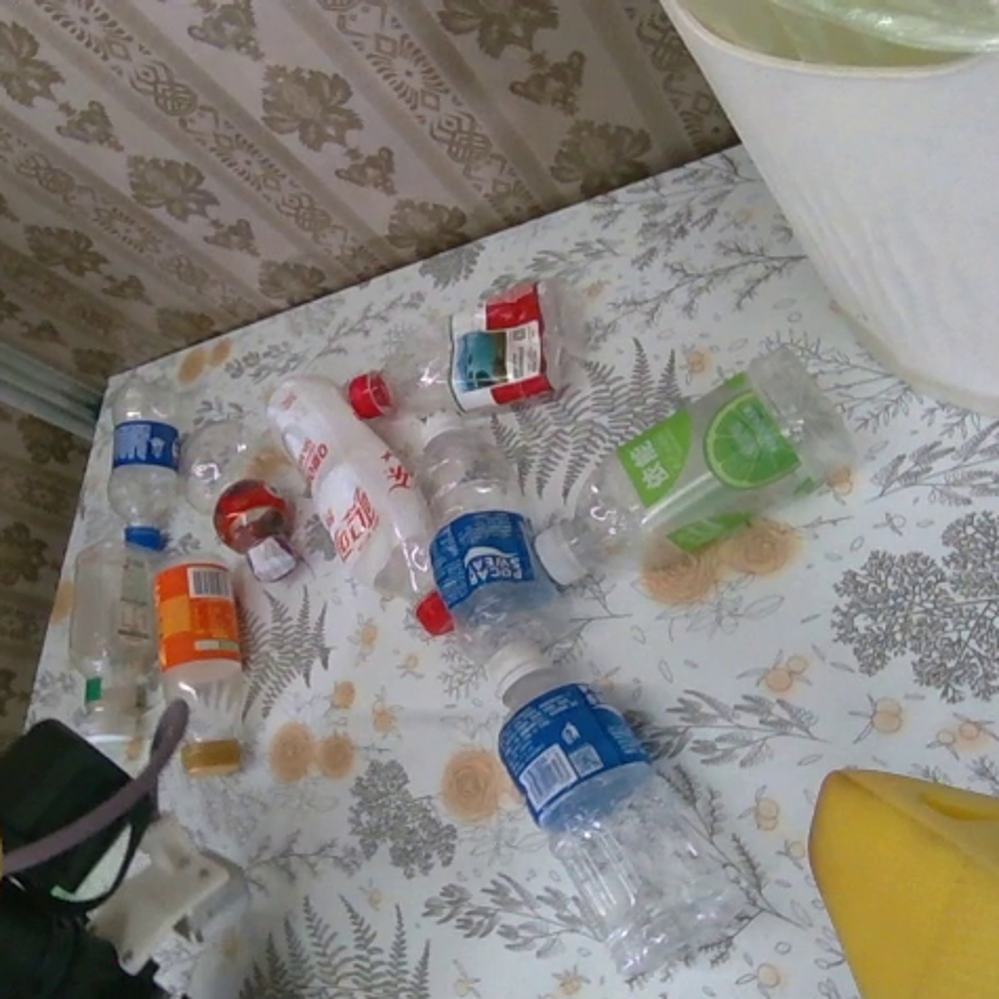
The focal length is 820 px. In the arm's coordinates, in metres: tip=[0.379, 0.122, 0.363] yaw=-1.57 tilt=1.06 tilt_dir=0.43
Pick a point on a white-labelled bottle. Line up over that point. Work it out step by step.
White-labelled bottle: at (369, 499)
Spot straight below the gripper: (901, 889)
Offset right in the image ≈ -0.239 m
Offset up in the image ≈ 0.241 m
Image right, in the arm's axes = (cos(yaw), sin(yaw)) = (cos(-1.57), sin(-1.57)) = (0.001, -1.000)
Image up, in the arm's axes = (-sin(yaw), cos(yaw)) = (1.000, 0.001)
Move = offset right * image right + offset up * image up = -0.239 * (0.001, -1.000) + 0.241 * (1.000, 0.001) = (0.241, 0.239) m
New position = tip + move = (0.379, 0.122) + (0.241, 0.239) = (0.620, 0.361) m
Length of the move = sqrt(0.241^2 + 0.239^2) = 0.339 m
Lined up to begin with (within 0.02 m)? 0.339 >= 0.02, so no
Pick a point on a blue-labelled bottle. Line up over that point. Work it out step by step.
Blue-labelled bottle: at (663, 899)
Spot straight below the gripper: (901, 889)
Offset right in the image ≈ -0.102 m
Offset up in the image ≈ 0.000 m
Image right, in the arm's axes = (cos(yaw), sin(yaw)) = (cos(-1.57), sin(-1.57)) = (0.001, -1.000)
Image up, in the arm's axes = (-sin(yaw), cos(yaw)) = (1.000, 0.001)
Move = offset right * image right + offset up * image up = -0.102 * (0.001, -1.000) + 0.000 * (1.000, 0.001) = (0.000, 0.102) m
New position = tip + move = (0.379, 0.122) + (0.000, 0.102) = (0.379, 0.224) m
Length of the move = sqrt(0.000^2 + 0.102^2) = 0.102 m
Lined up to begin with (within 0.02 m)? 0.102 >= 0.02, so no
